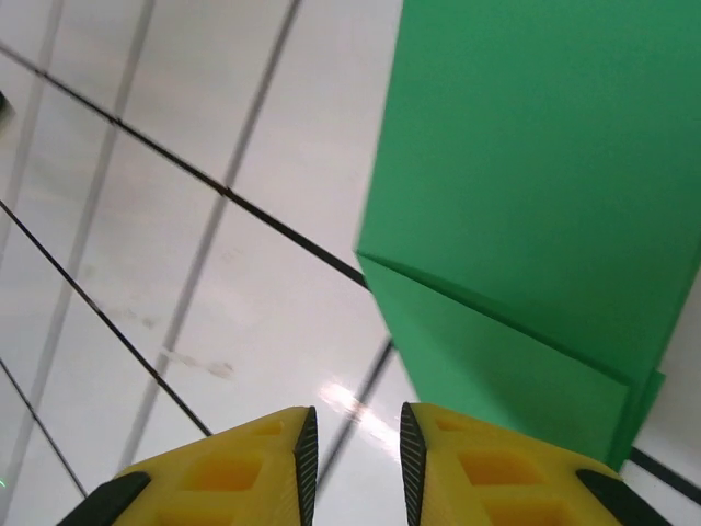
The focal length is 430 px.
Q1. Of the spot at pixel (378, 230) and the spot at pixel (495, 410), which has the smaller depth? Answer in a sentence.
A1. The spot at pixel (495, 410) is nearer the lens.

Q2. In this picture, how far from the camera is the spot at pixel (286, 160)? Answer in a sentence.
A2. Its depth is about 17 centimeters.

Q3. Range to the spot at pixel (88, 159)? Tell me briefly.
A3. Estimated at 25 centimeters.

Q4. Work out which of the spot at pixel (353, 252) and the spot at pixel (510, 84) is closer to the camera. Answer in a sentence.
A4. The spot at pixel (510, 84) sits closer.

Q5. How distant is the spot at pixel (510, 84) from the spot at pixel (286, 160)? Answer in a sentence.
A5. The distance is about 9 centimeters.

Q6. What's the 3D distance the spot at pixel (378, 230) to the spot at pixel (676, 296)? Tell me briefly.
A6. Around 9 centimeters, point to point.

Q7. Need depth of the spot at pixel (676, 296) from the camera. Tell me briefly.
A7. Depth: 10 centimeters.

